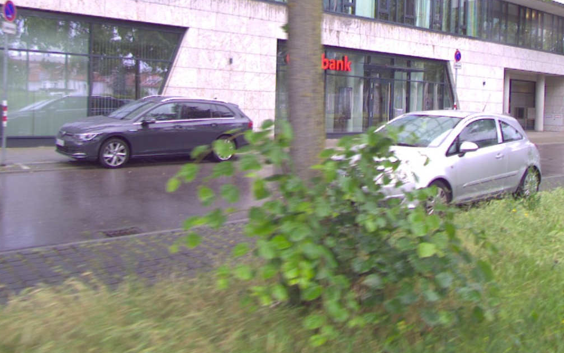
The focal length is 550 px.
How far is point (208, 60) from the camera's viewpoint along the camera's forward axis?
17.6 meters

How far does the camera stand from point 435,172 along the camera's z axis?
7006 mm

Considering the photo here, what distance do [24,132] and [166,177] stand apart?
6.30 meters

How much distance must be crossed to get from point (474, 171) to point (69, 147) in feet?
26.4

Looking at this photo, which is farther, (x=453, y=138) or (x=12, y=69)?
(x=12, y=69)

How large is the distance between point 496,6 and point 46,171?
27259 millimetres

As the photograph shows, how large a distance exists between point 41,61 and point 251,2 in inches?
270

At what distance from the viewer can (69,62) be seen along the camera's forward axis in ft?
51.2

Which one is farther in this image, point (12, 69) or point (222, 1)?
point (222, 1)

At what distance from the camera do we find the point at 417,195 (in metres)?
6.89

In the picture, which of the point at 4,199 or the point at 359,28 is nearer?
the point at 4,199

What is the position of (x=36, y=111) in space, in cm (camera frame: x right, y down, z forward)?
(-666, -171, 1525)

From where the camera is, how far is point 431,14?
2457 cm

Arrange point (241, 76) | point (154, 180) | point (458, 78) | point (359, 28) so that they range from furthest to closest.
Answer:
point (458, 78)
point (359, 28)
point (241, 76)
point (154, 180)

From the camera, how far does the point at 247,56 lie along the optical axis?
1848 centimetres

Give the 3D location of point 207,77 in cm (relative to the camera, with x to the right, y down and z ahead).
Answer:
(-237, -305, 1766)

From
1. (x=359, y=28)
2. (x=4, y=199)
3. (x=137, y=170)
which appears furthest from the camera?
(x=359, y=28)

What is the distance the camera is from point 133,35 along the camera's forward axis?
57.4 ft

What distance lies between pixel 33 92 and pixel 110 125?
4.84m

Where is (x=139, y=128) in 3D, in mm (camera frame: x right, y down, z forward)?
(-3027, -984, 11905)

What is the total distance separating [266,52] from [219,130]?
264 inches

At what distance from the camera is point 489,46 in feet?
89.5

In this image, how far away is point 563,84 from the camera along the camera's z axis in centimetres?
3396
